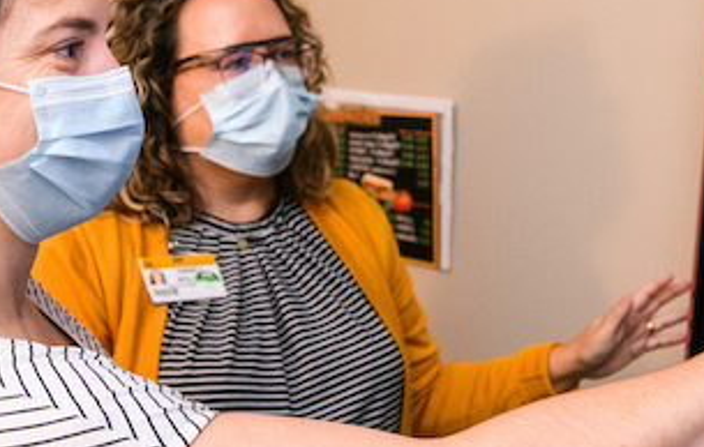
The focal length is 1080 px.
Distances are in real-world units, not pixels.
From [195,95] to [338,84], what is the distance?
633 millimetres

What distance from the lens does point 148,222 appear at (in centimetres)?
157

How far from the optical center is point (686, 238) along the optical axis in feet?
5.34

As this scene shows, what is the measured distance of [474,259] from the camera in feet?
6.55

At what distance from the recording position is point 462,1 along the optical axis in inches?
76.3

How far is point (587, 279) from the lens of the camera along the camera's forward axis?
1786 millimetres

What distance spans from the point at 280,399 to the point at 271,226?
271 mm

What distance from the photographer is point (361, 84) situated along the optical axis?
2149mm

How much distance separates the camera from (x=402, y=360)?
5.31 feet

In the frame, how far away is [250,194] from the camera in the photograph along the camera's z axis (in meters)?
1.64

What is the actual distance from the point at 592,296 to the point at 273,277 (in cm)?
56

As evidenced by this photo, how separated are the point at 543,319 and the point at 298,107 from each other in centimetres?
59

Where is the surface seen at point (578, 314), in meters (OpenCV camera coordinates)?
(0.38, 0.15, 1.81)

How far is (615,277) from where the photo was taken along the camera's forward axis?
5.71ft

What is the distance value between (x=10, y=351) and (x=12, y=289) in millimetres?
157

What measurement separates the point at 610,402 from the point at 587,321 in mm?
1028

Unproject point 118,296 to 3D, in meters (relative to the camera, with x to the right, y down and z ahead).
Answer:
(-0.30, 0.10, 1.51)

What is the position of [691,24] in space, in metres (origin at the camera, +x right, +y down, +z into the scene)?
(0.51, -0.30, 1.59)
